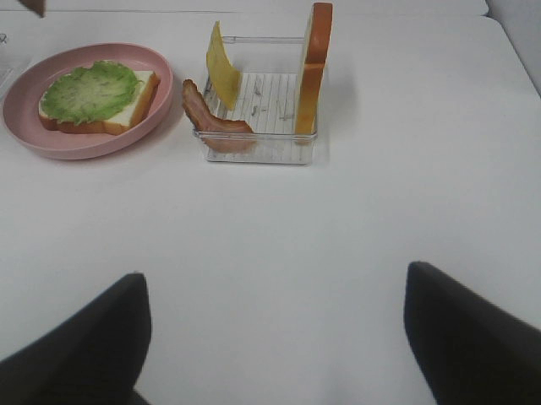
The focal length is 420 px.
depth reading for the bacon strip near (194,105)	0.440 meters
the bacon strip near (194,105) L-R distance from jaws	left 0.072 meters
